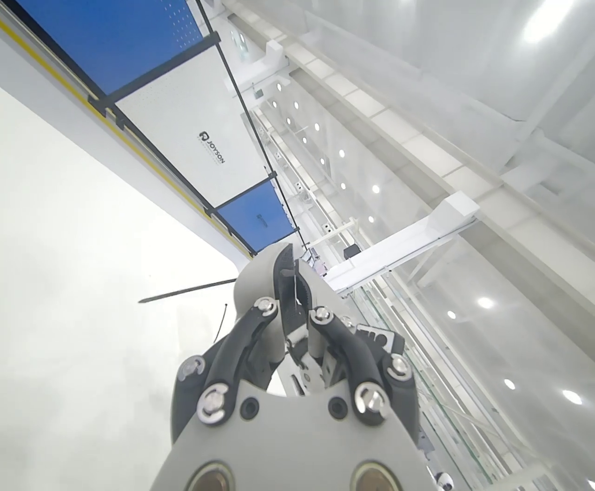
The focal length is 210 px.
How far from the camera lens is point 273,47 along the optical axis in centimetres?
425.3

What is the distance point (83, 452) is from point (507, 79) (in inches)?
159.47

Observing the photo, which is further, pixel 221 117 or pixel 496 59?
pixel 496 59

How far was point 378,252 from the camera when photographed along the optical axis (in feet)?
11.149

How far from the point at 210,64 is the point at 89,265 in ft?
5.300

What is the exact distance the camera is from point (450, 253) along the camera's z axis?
356.3 cm

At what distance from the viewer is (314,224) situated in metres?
5.095

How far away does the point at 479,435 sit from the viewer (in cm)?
402.8

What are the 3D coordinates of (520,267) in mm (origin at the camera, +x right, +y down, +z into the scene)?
(3043, 237, 2712)

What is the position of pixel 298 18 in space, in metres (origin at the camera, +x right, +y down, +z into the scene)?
(0.192, -4.779, 4.297)

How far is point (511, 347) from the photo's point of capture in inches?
123.52

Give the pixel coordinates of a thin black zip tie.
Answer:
[167, 295]

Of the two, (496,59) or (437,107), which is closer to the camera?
(496,59)

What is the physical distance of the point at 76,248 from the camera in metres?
0.248

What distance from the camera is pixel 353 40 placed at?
3.645 metres

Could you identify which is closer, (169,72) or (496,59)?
(169,72)

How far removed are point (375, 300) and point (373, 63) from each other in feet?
15.188

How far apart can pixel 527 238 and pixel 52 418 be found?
3853 mm
